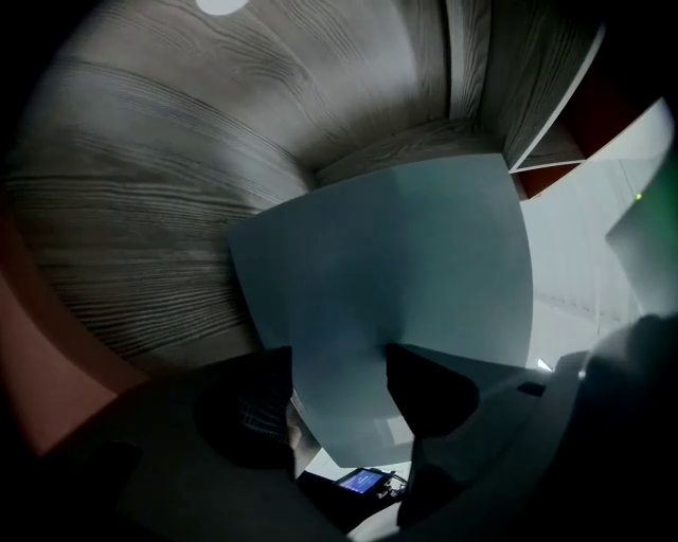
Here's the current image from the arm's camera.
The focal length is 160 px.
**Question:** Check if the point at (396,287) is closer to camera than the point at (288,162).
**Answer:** yep

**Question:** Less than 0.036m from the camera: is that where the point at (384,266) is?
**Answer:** nope

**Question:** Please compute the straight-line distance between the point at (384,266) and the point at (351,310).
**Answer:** 0.032m

